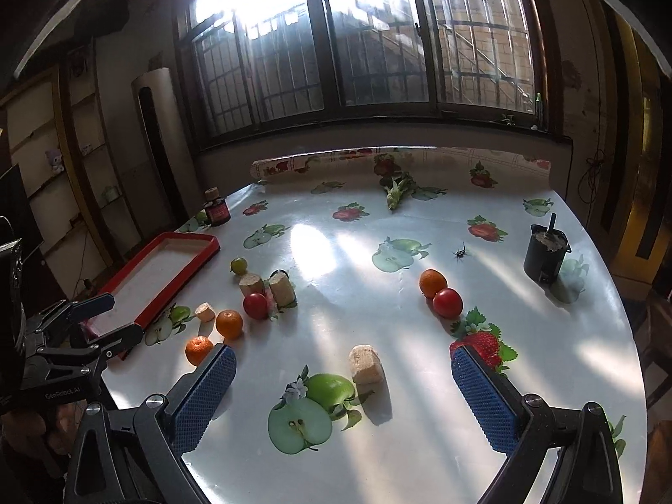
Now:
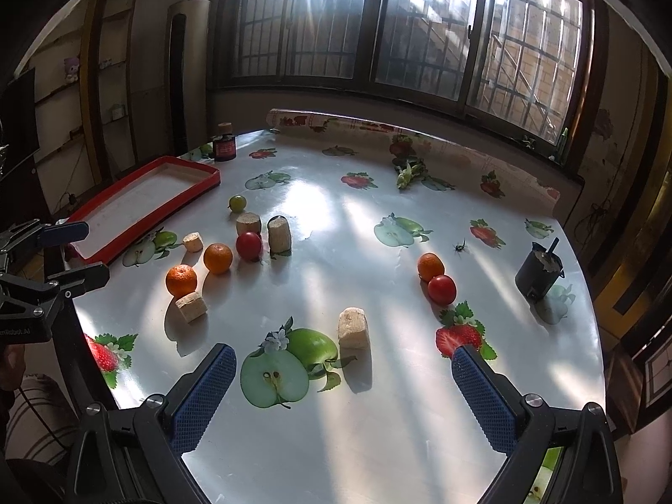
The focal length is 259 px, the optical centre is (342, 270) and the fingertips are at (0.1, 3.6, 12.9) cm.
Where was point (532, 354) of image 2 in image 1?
[556, 340]
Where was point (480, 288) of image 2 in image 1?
[488, 289]
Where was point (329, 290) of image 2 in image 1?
[337, 331]
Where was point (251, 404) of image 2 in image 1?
[282, 452]
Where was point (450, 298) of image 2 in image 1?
[457, 310]
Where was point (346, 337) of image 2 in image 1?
[358, 375]
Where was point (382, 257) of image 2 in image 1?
[384, 284]
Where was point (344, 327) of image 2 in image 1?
[354, 366]
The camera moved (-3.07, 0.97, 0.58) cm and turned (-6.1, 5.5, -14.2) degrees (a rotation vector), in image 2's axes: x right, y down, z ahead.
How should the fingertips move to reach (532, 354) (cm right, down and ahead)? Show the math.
Match in image 1: (556, 340)
Lens distortion: noticeable, but triangulation still works here
Without the rotation = (556, 340) rotated by (6.1, -5.5, 14.2) degrees = (494, 350)
Parallax in x = 494 − 532 = -38 px
Pixels from centre = 494 − 342 = 152 px
Depth = (focal length × move right − pixels from centre × move ahead) / parallax = (259 × (-3.07) − 152 × 0.58) / (-38) = (-795.13 − 88.16) / (-38) = -883.29 / (-38) = 23.2 cm
Right of the camera ≈ 22.2 cm
Down from the camera ≈ 9.7 cm
From the fingertips = (right, down, depth) − fingertips = (22.2, 9.7, 23.2) − (0.1, 3.6, 12.9) = (22.1, 6.1, 10.3) cm
Between the fingers? no
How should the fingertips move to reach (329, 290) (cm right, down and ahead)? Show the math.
Match in image 1: (337, 331)
Lens distortion: small
Without the rotation = (337, 331) rotated by (6.1, -5.5, 14.2) degrees = (301, 297)
Parallax in x = 301 − 329 = -28 px
Pixels from centre = 301 − 342 = -41 px
Depth = (focal length × move right − pixels from centre × move ahead) / parallax = (259 × (-3.07) − (-41) × 0.58) / (-28) = (-795.13 − (-23.78)) / (-28) = -771.35 / (-28) = 27.5 cm
Right of the camera ≈ -1.5 cm
Down from the camera ≈ 2.0 cm
From the fingertips = (right, down, depth) − fingertips = (-1.5, 2.0, 27.5) − (0.1, 3.6, 12.9) = (-1.6, -1.6, 14.6) cm
Between the fingers? no
